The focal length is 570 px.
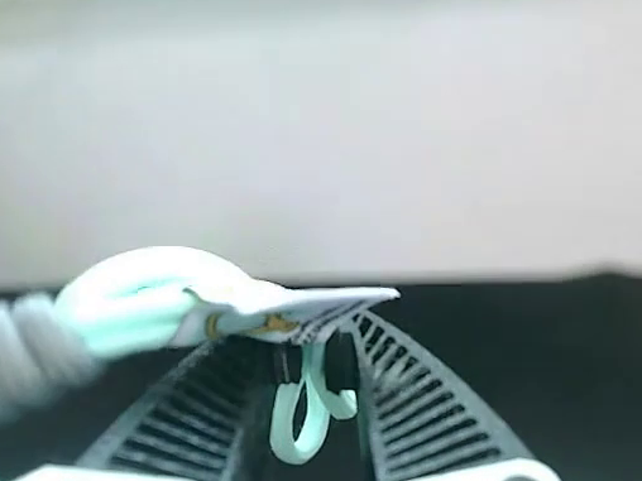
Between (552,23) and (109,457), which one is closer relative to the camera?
(109,457)

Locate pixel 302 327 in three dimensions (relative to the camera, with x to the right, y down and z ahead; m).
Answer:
(-0.004, 0.018, 0.117)

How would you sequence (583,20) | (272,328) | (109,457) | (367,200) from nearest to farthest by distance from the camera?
1. (109,457)
2. (272,328)
3. (583,20)
4. (367,200)

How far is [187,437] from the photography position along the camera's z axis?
9.2 centimetres

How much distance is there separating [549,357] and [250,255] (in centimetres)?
21.2

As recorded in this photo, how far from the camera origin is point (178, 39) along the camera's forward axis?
320mm

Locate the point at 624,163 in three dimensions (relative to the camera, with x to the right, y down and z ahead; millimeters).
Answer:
(176, -45, 322)

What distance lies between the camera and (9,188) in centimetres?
40.5

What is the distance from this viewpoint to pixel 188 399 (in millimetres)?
100

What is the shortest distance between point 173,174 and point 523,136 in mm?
220

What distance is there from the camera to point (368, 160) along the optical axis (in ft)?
1.14

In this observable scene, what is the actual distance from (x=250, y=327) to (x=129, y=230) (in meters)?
0.32

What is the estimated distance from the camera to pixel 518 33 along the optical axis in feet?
0.95

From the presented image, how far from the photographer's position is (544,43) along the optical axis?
289mm

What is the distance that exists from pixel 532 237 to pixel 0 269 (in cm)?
39.4

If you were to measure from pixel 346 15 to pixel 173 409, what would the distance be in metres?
0.25

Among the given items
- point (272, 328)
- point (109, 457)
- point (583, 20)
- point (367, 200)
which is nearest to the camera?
point (109, 457)

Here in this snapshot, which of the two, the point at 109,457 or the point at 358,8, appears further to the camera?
the point at 358,8

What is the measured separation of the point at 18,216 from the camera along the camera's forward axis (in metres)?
0.42

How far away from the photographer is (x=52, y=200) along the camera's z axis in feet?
1.33

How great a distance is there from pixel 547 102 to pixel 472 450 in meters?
0.27

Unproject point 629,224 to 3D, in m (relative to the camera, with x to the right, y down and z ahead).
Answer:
(0.191, -0.010, 0.344)

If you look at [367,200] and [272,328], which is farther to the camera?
[367,200]
